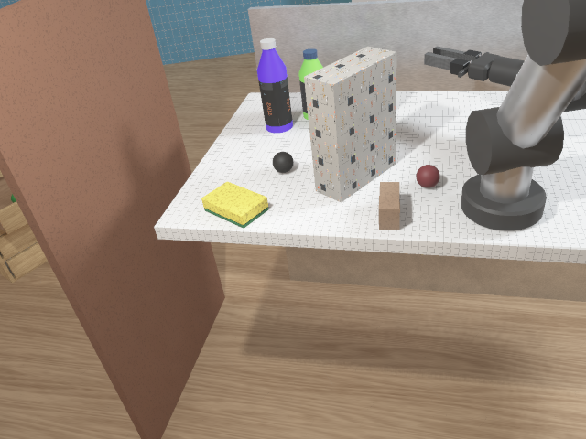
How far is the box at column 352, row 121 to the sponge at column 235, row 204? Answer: Roughly 233 mm in a straight line.
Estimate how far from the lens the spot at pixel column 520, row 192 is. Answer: It's roughly 747 mm from the lens.
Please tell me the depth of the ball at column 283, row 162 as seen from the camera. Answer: About 939 mm from the camera.
